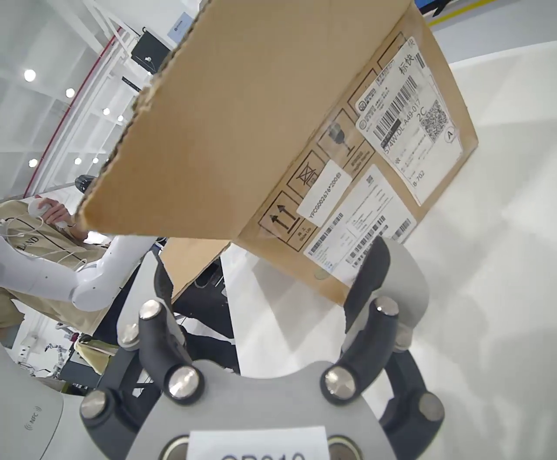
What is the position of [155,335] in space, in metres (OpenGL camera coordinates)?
(-0.041, -0.037, -0.071)

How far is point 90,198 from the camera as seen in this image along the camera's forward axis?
6.9 centimetres

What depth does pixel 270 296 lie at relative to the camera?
366mm

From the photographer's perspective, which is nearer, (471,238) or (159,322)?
(159,322)

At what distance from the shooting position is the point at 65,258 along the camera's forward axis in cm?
61.6

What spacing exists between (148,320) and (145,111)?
2.84 inches

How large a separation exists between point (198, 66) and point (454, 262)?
231 mm

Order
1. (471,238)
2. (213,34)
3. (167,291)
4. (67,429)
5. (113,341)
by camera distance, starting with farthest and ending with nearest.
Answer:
(113,341), (67,429), (471,238), (167,291), (213,34)

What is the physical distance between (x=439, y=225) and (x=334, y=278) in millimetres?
118

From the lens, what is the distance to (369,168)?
0.579 feet

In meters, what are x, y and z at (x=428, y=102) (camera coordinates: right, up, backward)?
(0.131, 0.107, -0.168)

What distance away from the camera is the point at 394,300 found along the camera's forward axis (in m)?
0.082

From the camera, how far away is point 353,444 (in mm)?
47

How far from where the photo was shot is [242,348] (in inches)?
13.91

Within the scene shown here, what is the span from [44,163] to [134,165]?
6.209 meters

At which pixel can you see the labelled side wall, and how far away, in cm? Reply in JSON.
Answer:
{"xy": [348, 173], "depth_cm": 17.2}

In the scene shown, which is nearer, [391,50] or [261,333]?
[391,50]

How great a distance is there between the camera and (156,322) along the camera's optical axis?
0.075 meters
